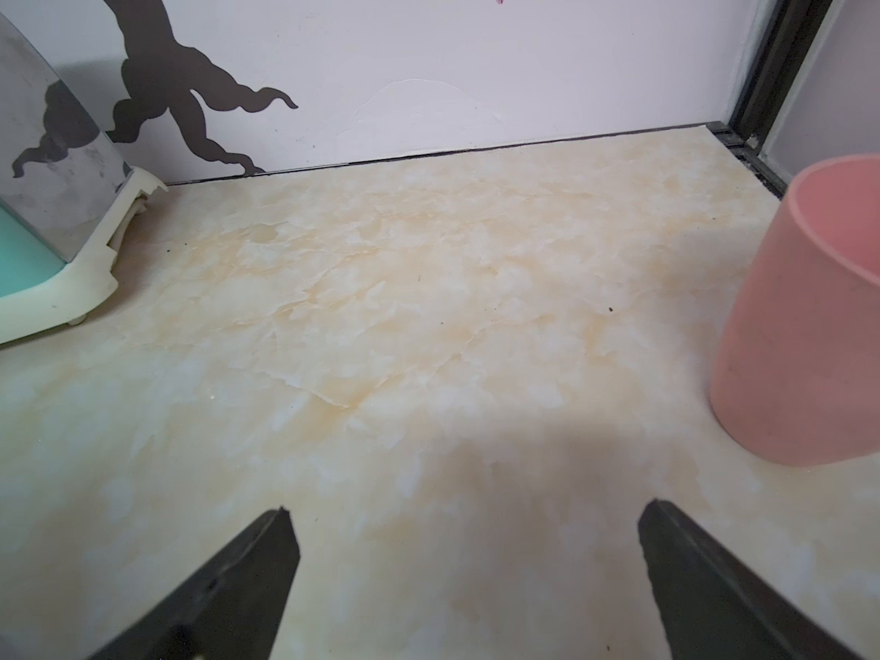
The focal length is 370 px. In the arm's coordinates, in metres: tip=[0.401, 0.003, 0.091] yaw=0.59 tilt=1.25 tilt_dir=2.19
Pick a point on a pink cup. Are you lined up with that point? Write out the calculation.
Pink cup: pixel (864, 351)
Spot straight below the gripper: (488, 594)
Gap right in the picture: about 0.118 m
Gap up in the picture: about 0.040 m
Picture right, in the arm's axes = (cos(yaw), sin(yaw)) = (cos(0.59), sin(0.59)) = (0.831, 0.556)
Picture up, in the arm's axes = (-sin(yaw), cos(yaw)) = (-0.556, 0.831)
Move = gap right * picture right + gap up * picture up = 0.118 * (0.831, 0.556) + 0.040 * (-0.556, 0.831) = (0.076, 0.099) m
New position = tip + move = (0.401, 0.003) + (0.076, 0.099) = (0.477, 0.102) m
Length of the move = sqrt(0.076^2 + 0.099^2) = 0.125 m
Lined up (within 0.02 m)? 0.125 >= 0.02, so no
